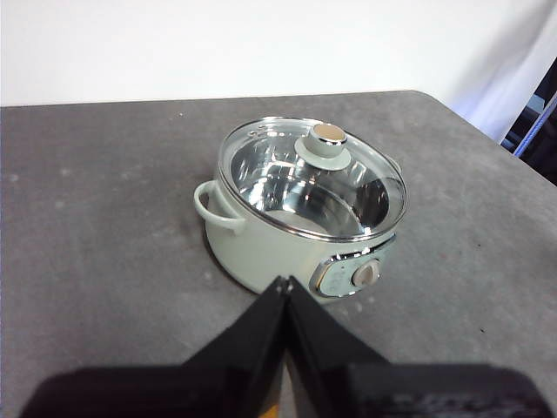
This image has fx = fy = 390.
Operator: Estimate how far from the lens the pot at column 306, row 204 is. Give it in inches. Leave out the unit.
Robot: 23.3
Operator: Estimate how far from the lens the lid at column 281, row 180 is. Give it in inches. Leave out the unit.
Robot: 22.5
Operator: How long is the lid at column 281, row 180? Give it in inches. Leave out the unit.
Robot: 9.2
